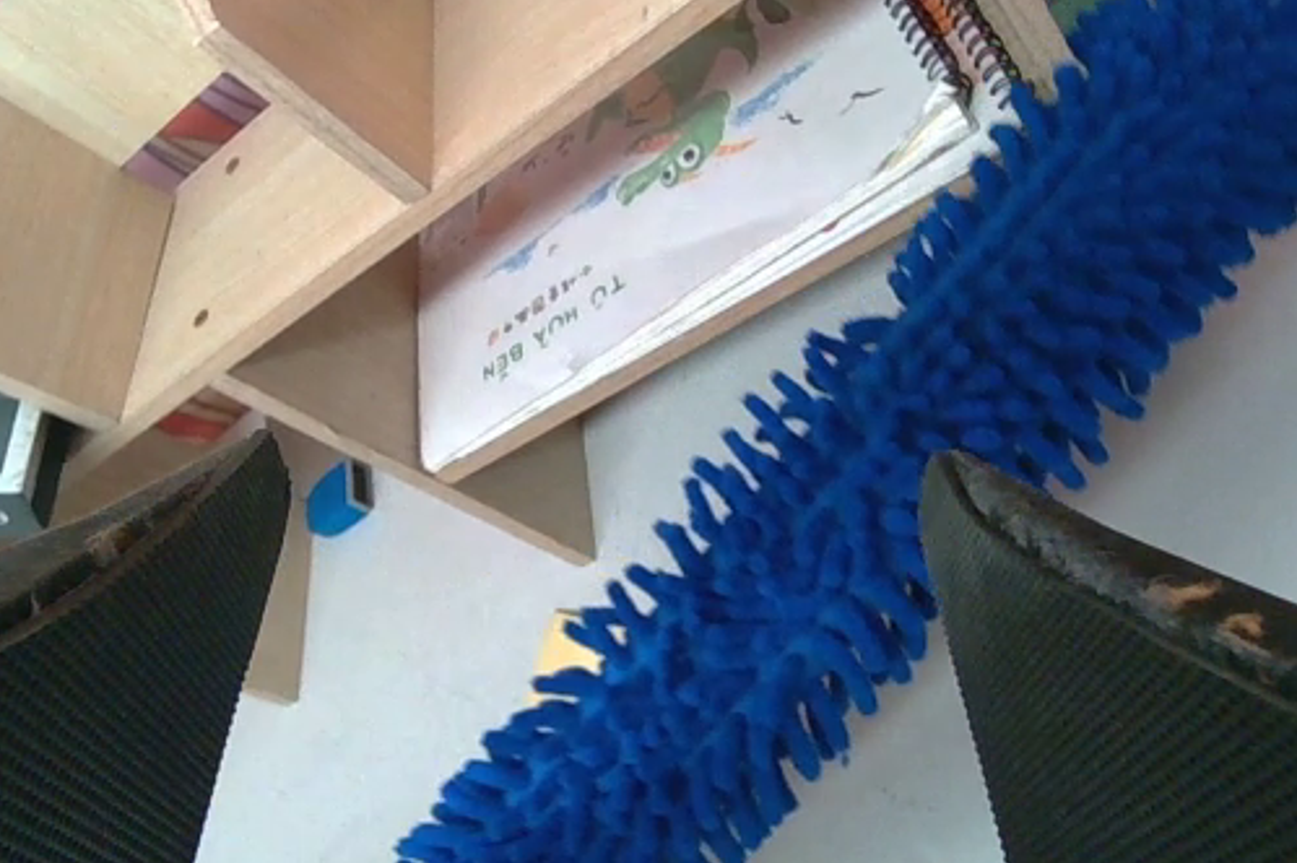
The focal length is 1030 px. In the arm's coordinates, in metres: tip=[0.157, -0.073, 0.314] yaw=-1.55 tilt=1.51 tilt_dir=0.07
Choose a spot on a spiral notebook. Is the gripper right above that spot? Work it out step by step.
Spiral notebook: pixel (799, 123)
Where the gripper would land: (1165, 817)
Error right in the picture ≈ -0.036 m
Error up in the picture ≈ 0.241 m
Picture right, in the arm's axes = (cos(yaw), sin(yaw)) = (cos(-1.55), sin(-1.55)) = (0.021, -1.000)
Picture up, in the arm's axes = (-sin(yaw), cos(yaw)) = (1.000, 0.021)
Move = error right · picture right + error up · picture up = -0.036 · (0.021, -1.000) + 0.241 · (1.000, 0.021) = (0.240, 0.041) m
Goal = tip + move = (0.157, -0.073) + (0.240, 0.041) = (0.397, -0.032) m
Distance to move = √(0.240² + 0.041²) = 0.243 m
Lined up (within 0.02 m)? 0.243 ≥ 0.02, so no
